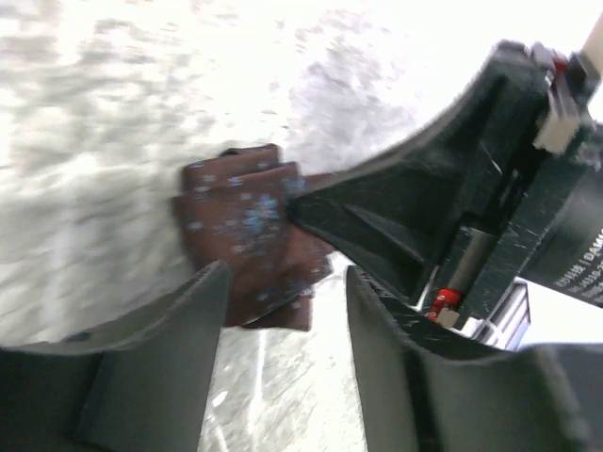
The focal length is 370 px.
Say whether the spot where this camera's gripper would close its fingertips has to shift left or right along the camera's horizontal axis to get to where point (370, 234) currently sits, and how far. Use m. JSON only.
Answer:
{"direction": "right", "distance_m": 0.038}

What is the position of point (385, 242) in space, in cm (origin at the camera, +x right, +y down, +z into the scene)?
(3.8, 0.6, 16.4)

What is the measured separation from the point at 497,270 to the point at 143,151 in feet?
0.49

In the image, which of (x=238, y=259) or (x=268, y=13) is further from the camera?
(x=268, y=13)

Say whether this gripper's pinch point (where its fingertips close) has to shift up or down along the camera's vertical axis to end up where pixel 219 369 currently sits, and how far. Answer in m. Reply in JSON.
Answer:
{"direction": "down", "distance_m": 0.056}

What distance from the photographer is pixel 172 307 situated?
0.314 feet

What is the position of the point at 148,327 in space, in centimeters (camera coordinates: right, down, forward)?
(-3.4, 2.2, 8.2)

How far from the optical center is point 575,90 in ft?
0.34

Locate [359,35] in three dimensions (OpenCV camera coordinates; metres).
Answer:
(0.045, -0.147, 0.279)

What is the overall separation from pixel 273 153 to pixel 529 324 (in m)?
0.63

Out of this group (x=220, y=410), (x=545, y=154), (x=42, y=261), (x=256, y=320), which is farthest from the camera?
(x=220, y=410)

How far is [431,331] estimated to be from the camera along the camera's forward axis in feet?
0.27

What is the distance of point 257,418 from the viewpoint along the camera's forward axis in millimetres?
209

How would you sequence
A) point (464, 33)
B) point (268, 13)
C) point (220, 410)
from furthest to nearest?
1. point (464, 33)
2. point (268, 13)
3. point (220, 410)

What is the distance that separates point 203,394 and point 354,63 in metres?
0.25

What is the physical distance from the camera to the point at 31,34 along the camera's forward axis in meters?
0.13

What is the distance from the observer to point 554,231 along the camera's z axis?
11.7cm

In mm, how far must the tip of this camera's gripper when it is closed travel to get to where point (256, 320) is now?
35

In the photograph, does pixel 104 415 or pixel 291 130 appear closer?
pixel 104 415

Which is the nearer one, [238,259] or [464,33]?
[238,259]

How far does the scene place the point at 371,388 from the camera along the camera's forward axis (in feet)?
0.31

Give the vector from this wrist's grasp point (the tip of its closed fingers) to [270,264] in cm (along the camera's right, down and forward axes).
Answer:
(-0.8, -0.1, 2.3)

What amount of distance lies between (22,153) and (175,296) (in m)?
0.09

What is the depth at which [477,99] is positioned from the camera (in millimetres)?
111

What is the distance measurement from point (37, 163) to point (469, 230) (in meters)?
0.16

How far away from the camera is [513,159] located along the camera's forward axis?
11.4 cm

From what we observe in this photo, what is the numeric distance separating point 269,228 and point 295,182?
0.101 feet
